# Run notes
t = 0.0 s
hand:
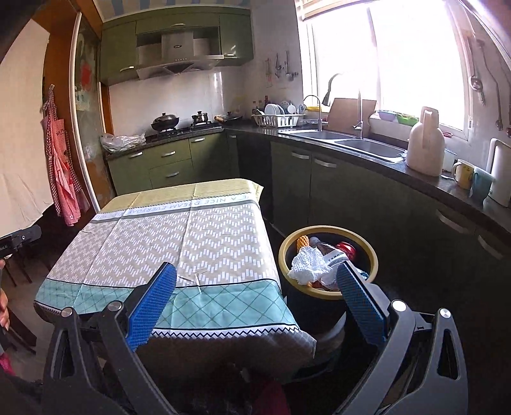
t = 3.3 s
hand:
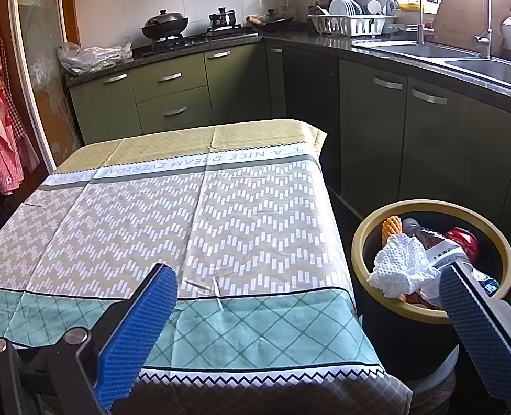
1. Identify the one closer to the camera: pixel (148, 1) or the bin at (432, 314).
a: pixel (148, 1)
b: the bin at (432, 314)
b
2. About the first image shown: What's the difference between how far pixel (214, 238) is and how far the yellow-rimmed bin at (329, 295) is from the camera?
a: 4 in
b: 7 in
a
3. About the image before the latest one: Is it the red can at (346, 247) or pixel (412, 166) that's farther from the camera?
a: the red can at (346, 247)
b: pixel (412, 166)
b
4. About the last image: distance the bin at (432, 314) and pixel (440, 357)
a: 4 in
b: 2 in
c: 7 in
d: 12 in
c
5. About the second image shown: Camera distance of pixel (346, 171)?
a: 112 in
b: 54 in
b
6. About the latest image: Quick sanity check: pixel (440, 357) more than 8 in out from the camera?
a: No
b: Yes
b
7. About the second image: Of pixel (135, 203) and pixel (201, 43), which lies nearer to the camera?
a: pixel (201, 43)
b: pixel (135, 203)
b
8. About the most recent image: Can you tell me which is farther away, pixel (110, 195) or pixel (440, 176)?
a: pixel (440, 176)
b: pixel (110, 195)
a
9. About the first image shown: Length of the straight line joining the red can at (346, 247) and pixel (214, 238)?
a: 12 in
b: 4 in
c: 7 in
a
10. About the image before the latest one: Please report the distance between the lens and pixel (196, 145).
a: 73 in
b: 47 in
a
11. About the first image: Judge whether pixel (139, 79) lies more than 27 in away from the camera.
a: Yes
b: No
a
